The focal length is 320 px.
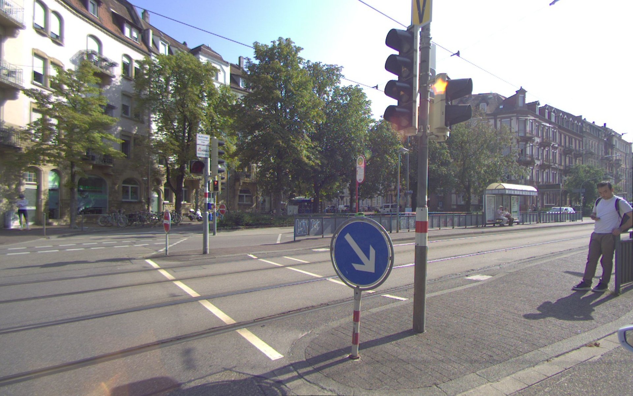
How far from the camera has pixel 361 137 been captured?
93.1 feet

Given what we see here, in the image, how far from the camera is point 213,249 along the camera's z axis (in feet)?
32.3

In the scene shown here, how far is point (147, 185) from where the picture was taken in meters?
30.6

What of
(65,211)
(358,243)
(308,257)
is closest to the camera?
(358,243)

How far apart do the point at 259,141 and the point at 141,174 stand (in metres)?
11.1

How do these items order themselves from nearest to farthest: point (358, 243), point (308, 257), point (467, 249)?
point (358, 243)
point (308, 257)
point (467, 249)

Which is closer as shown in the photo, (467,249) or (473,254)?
(473,254)

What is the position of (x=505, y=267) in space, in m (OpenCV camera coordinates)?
(3.89, 1.34, 6.75)

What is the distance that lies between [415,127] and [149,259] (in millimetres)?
7454

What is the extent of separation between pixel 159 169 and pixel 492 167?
35673 millimetres

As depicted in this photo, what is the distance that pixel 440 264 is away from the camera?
7.72m

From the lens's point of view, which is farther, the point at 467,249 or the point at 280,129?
the point at 280,129

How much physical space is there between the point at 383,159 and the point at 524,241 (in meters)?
16.4

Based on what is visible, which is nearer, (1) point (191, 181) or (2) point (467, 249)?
(2) point (467, 249)

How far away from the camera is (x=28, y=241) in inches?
495

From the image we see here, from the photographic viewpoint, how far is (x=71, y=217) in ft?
64.4

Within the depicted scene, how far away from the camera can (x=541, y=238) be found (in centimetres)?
1412

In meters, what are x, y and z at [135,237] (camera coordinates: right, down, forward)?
(-7.85, 1.54, 13.94)

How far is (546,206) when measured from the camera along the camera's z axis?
51.5 meters

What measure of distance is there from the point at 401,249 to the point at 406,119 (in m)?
7.53

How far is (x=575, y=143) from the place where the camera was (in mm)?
68106

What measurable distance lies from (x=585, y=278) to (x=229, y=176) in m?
38.6

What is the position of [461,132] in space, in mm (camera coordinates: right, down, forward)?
(15855, -7236, 36156)
